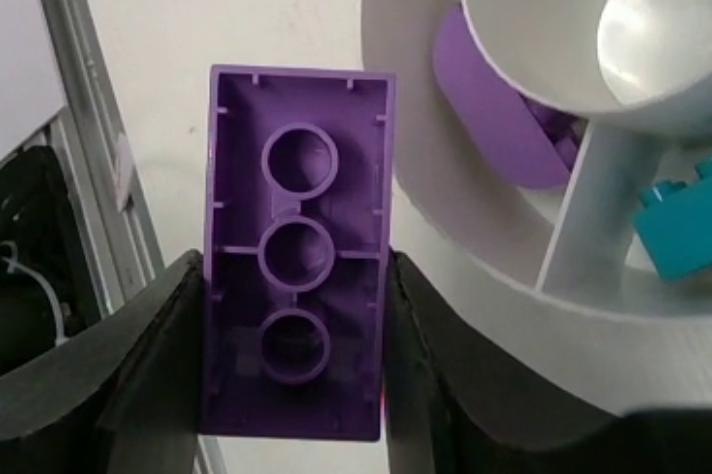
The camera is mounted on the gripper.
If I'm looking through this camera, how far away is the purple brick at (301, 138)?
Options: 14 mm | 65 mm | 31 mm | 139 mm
139 mm
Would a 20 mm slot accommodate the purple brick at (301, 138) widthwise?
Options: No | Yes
No
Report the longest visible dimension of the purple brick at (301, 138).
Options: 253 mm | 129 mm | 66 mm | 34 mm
66 mm
